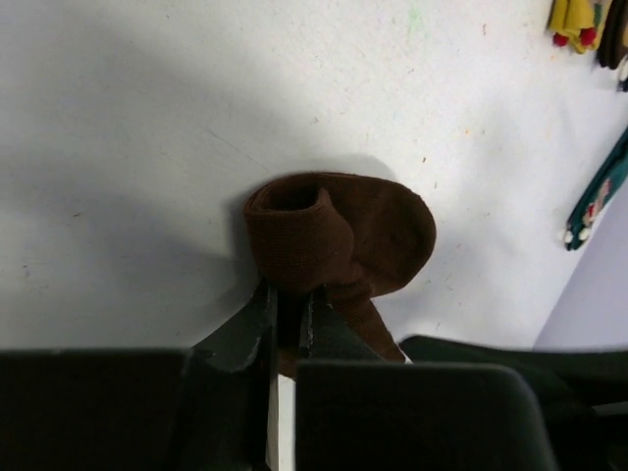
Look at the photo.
<question>Robot self-check: advance 0.07 m in gripper direction; still short of the dark brown fabric sock at pixel column 371, row 242? (Y/N)</question>
<answer>N</answer>
<question>Is the dark brown fabric sock at pixel column 371, row 242 to your left, gripper-wise? (Y/N)</question>
<answer>N</answer>
